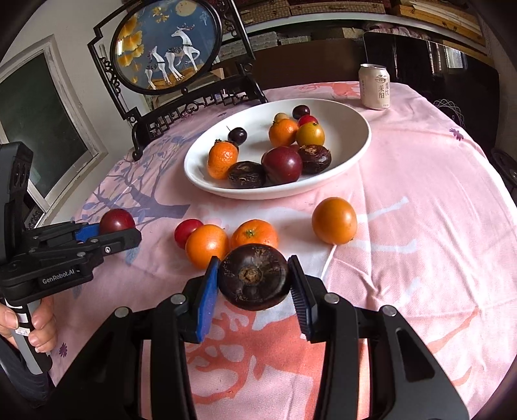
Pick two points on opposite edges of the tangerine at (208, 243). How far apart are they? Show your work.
Actual span ≈ 3.8 cm
Endpoints: (187, 257), (226, 233)
Span in pixels = √((226 − 187)² + (257 − 233)²) = 46 px
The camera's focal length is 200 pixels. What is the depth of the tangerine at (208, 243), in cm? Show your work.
Depth = focal length × actual span ÷ span in pixels = 200 × 3.8 ÷ 46 = 16.5 cm
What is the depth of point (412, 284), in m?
0.106
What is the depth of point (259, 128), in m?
0.327
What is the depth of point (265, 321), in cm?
12.8
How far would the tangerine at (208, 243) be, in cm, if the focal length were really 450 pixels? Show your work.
Depth = focal length × actual span ÷ span in pixels = 450 × 3.8 ÷ 46 = 37.2 cm
